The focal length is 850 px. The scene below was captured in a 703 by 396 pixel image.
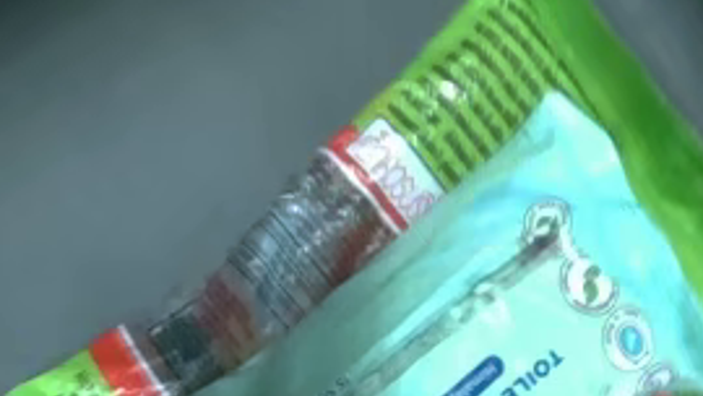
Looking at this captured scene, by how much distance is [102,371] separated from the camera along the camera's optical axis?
20.7 centimetres

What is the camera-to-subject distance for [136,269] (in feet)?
0.69

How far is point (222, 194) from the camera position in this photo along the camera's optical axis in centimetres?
21.5

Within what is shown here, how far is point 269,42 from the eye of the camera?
217mm

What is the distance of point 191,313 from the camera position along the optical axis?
212 mm

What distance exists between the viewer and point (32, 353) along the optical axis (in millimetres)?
205

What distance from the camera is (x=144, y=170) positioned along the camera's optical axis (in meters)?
0.21

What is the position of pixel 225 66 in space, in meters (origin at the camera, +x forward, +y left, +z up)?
(0.215, 0.032, 0.033)

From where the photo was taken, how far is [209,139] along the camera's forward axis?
0.21 meters

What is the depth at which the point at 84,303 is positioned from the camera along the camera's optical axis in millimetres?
208
